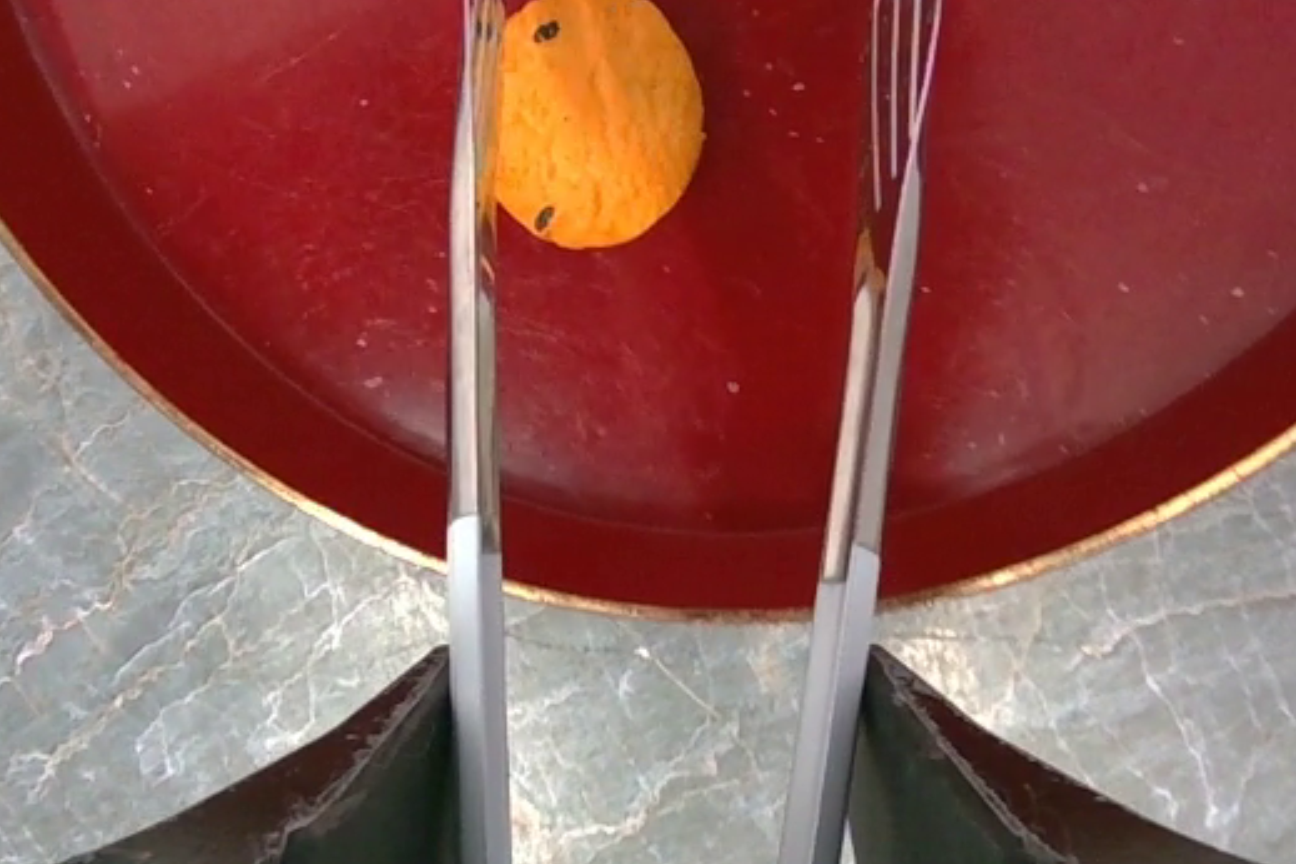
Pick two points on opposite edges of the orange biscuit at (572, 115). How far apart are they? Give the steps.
Physical size ≈ 3.5 cm
Edge pixels: (501, 112), (700, 123)
Apparent size = sqrt((700 - 501)^2 + (123 - 112)^2) = 199 px
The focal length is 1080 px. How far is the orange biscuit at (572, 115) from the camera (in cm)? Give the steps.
Depth = focal length * physical size / apparent size = 1080 * 3.5 / 199 = 19.0 cm
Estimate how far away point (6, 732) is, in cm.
24.6
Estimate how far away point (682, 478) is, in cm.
20.8
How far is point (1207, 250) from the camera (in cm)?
18.7
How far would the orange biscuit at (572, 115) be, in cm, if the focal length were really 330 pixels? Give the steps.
Depth = focal length * physical size / apparent size = 330 * 3.5 / 199 = 5.8 cm
